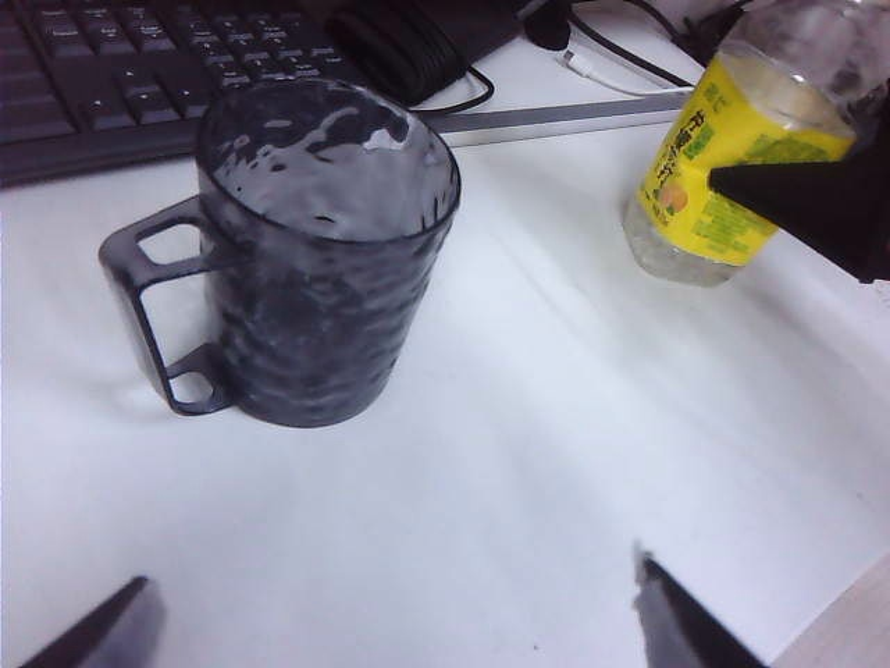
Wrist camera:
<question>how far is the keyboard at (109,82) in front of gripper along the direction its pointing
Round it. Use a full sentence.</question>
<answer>Only counting the approach direction, the keyboard is forward of the fingertip plane by 0.24 meters.</answer>
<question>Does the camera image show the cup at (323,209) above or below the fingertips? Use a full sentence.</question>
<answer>In the camera image, the cup at (323,209) is above the fingertips.</answer>
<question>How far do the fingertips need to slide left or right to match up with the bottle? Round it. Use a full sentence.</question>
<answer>I need to move sideways to line up with the bottle, and the move is 0.14 meters to the right.</answer>
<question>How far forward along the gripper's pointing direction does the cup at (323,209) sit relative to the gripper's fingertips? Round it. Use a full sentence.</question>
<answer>The along-axis distance from the fingertips to the cup works out to 0.14 meters.</answer>
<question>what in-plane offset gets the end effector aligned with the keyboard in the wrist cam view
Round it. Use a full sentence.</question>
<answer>Relative to where the gripper currently aims, the keyboard lies 0.15 meters to the left and 0.04 meters up.</answer>
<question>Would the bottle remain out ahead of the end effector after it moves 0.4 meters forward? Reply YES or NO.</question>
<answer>NO</answer>
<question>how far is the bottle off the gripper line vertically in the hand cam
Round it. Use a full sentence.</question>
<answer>Measured in the wrist cam image, the bottle's vertical distance from the end effector's aim line is 0.04 meters up.</answer>
